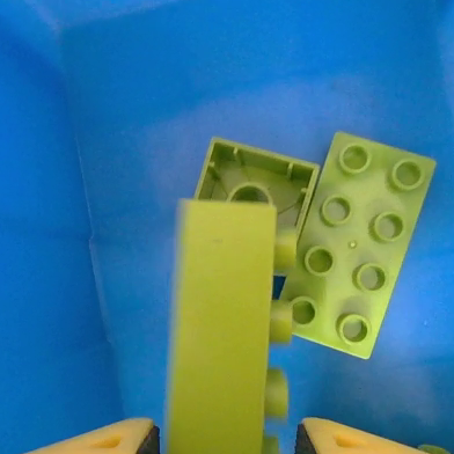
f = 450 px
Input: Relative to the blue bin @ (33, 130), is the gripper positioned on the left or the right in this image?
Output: Right.
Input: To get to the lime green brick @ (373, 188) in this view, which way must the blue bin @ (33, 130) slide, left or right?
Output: Right.
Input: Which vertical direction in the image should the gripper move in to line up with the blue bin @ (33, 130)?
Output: Up.
